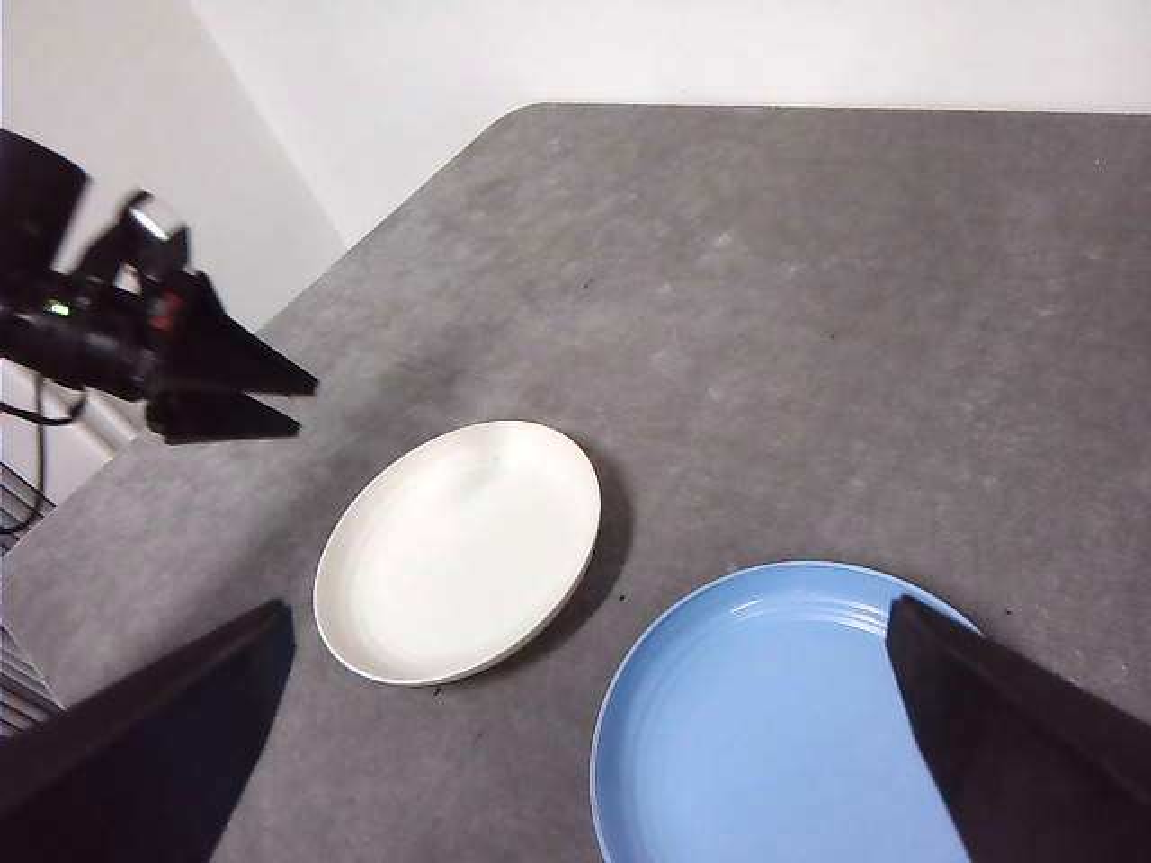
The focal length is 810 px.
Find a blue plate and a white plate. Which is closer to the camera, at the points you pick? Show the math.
Blue plate: pixel (752, 741), depth: about 39.5 cm
White plate: pixel (461, 549), depth: about 54.5 cm
Compare the depths: 39.5 < 54.5
Closer to the camera: blue plate
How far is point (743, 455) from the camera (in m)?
0.523
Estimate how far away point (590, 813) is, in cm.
40.2
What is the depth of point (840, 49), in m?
0.736
